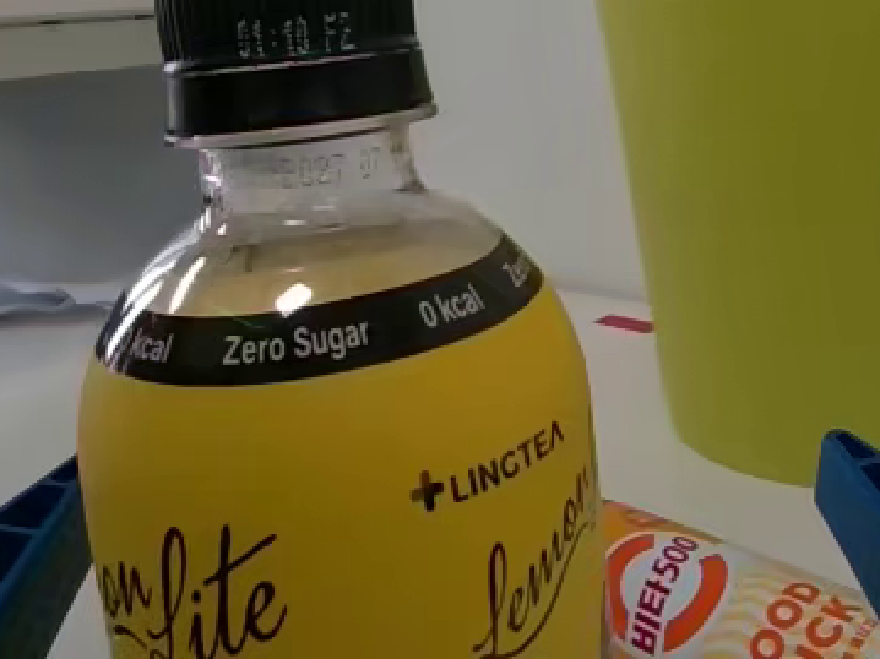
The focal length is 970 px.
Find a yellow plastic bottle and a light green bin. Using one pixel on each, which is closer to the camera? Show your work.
Yellow plastic bottle: at (359, 557), depth ~ 9.4 cm
Light green bin: at (839, 177), depth ~ 34.9 cm
Depths: 9.4 < 34.9
Closer: yellow plastic bottle
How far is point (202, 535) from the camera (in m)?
0.096
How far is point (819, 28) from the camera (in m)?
0.334
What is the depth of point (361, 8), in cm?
10.9
